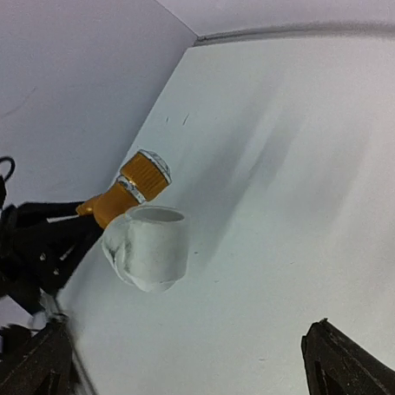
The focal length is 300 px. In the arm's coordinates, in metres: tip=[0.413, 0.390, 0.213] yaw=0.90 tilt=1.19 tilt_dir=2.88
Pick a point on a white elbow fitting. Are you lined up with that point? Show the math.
White elbow fitting: at (149, 245)
Spot straight below the gripper: (352, 336)
Offset right in the image ≈ -0.053 m
Offset up in the image ≈ 0.057 m
Image right, in the arm's axes = (cos(yaw), sin(yaw)) = (cos(0.90), sin(0.90)) = (0.622, 0.783)
Image up, in the arm's axes = (-sin(yaw), cos(yaw)) = (-0.783, 0.622)
Move = offset right × image right + offset up × image up = -0.053 × (0.622, 0.783) + 0.057 × (-0.783, 0.622) = (-0.078, -0.006) m
New position = tip + move = (0.413, 0.390) + (-0.078, -0.006) = (0.335, 0.384) m
Distance to move = √((-0.078)² + (-0.006)²) = 0.078 m
Lined up (within 0.02 m)? 0.078 ≥ 0.02, so no
